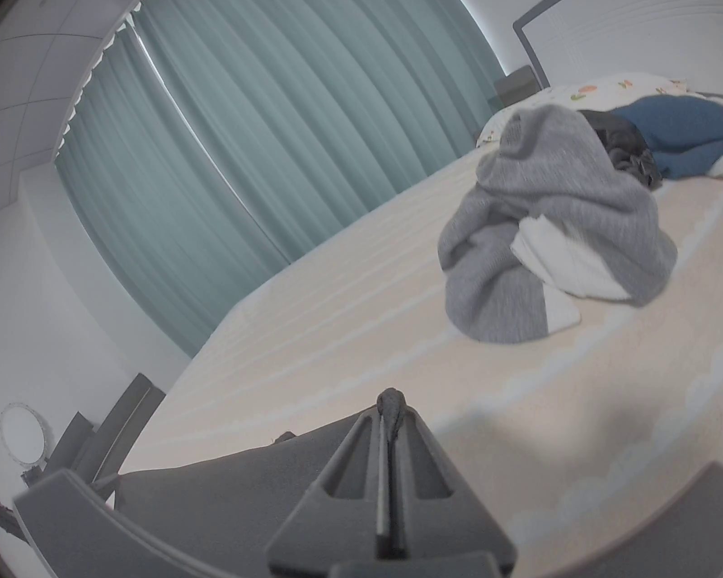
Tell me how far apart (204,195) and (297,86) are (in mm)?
867

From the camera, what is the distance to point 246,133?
1121mm

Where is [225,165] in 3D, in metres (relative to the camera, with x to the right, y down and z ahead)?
(-0.828, -0.735, 1.207)

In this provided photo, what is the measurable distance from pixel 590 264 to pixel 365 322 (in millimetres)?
244

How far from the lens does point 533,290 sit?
153 mm

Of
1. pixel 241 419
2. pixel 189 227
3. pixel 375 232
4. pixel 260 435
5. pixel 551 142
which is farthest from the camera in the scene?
pixel 189 227

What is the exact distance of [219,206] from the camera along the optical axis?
133.3cm

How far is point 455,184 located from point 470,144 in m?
0.828

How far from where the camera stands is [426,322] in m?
0.227

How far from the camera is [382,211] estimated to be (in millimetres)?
843

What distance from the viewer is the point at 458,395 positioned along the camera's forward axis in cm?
14.6

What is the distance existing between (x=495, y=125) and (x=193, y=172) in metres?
1.672

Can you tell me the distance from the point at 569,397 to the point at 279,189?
4.837 ft

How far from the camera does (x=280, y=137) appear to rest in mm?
1132

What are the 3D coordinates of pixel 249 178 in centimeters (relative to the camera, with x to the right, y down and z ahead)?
(-67.5, -64.8, 125.0)

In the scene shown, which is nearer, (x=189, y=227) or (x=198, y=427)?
(x=198, y=427)

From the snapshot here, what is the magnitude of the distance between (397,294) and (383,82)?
1.271m

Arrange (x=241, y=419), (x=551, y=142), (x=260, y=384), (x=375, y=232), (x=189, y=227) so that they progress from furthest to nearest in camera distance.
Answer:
(x=189, y=227), (x=375, y=232), (x=260, y=384), (x=241, y=419), (x=551, y=142)

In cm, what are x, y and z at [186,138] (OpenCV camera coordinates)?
(-110.9, -92.2, 111.6)

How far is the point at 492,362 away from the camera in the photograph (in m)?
0.148

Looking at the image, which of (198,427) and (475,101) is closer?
(198,427)

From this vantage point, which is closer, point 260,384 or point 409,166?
point 260,384

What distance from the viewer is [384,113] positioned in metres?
1.051
